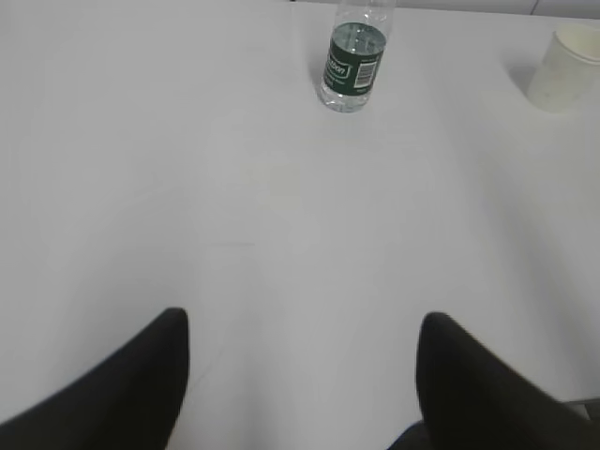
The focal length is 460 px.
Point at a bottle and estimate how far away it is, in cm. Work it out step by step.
Position in the image: (355, 59)
Edges: (329, 46), (380, 59)
Apparent size = √((380 − 329)² + (59 − 46)²) = 53 px
Actual size ≈ 5.6 cm
Depth = focal length × actual size ÷ apparent size = 460 × 5.6 ÷ 53 = 48.6 cm
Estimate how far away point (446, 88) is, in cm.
57.5
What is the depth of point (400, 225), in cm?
43.5
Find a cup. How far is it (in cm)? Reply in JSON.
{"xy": [565, 67], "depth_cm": 53.0}
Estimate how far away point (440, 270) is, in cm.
40.8
